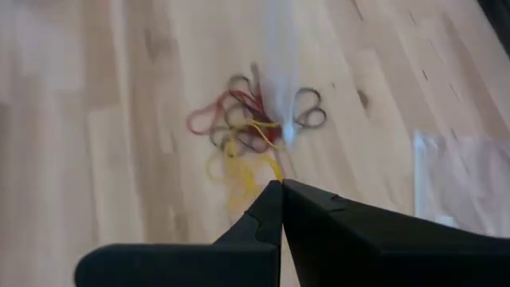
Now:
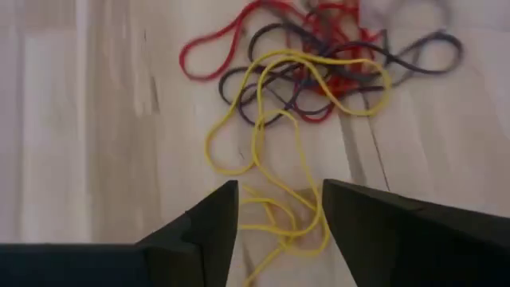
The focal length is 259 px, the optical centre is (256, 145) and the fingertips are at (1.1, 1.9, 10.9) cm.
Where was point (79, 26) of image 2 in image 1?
[123, 105]
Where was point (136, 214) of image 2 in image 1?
[169, 207]
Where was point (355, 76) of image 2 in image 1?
[278, 131]
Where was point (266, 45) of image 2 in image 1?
[234, 115]
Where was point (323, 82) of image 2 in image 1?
[263, 134]
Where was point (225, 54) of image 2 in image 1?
[212, 119]
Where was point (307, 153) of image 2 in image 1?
[258, 168]
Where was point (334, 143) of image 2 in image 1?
[271, 162]
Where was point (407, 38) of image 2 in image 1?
[301, 110]
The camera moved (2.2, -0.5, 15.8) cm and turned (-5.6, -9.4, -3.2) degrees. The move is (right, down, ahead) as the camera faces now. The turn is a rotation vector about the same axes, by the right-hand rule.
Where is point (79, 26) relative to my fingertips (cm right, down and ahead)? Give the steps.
Match in image 1: (123, 105)
Lens distortion: small
Corrected for the turn = (123, 105) rotated by (5.6, 9.4, 3.2) degrees = (174, 76)
Parallax in x = 174 - 79 = 95 px
Pixels from centre = 174 - 256 = -82 px
Depth = (focal length * move right - pixels from centre * move ahead) / parallax = (259 * 2.2 - (-82) * 15.8) / 95 = (569.8 - (-1295.6)) / 95 = 1865.4 / 95 = 19.6 cm
Right of the camera ~ -13.6 cm
Down from the camera ~ -9.1 cm
From the fingertips = (right, down, depth) - fingertips = (-13.6, -9.1, 19.6) - (1.1, 1.9, 10.9) = (-14.7, -11.0, 8.7) cm
If I closed now, would that point be between the fingertips? no
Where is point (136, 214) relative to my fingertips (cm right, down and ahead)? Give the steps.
Match in image 1: (169, 207)
Lens distortion: small
Corrected for the turn = (169, 207) rotated by (5.6, 9.4, 3.2) degrees = (213, 175)
Parallax in x = 213 - 136 = 77 px
Pixels from centre = 213 - 256 = -43 px
Depth = (focal length * move right - pixels from centre * move ahead) / parallax = (259 * 2.2 - (-43) * 15.8) / 77 = (569.8 - (-679.4)) / 77 = 1249.2 / 77 = 16.2 cm
Right of the camera = (x - centre x) * depth / focal length = (136 - 256) * 16.2 / 259 = -7.5 cm
Down from the camera = (y - centre y) * depth / focal length = (214 - 145) * 16.2 / 259 = 4.3 cm
From the fingertips = (right, down, depth) - fingertips = (-7.5, 4.3, 16.2) - (1.1, 1.9, 10.9) = (-8.6, 2.4, 5.3) cm
If I closed now, would that point be between the fingertips? no
